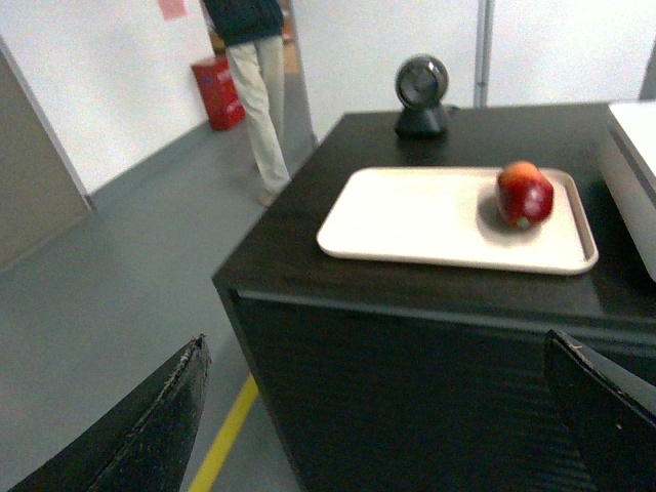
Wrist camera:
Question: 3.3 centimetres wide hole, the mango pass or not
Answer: no

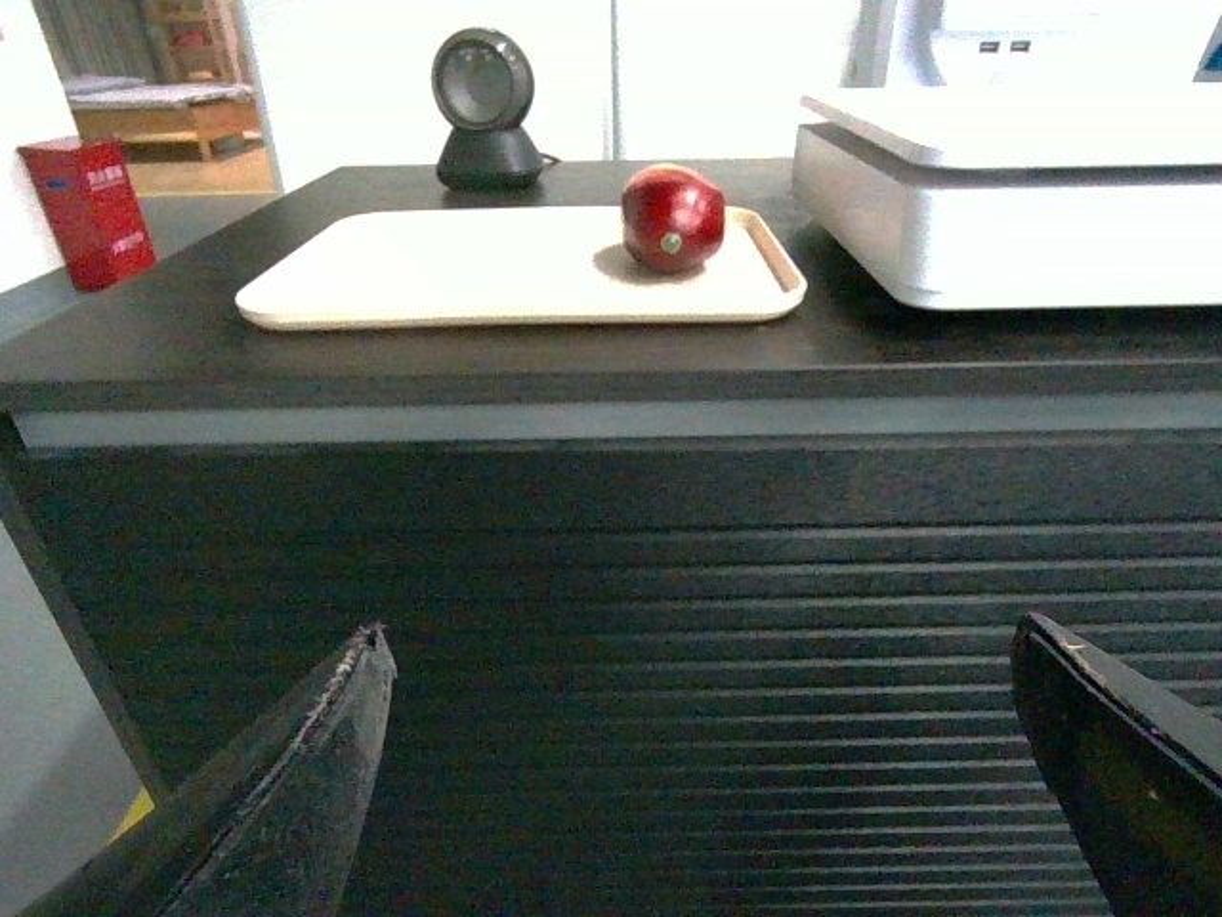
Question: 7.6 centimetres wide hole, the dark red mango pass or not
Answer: yes

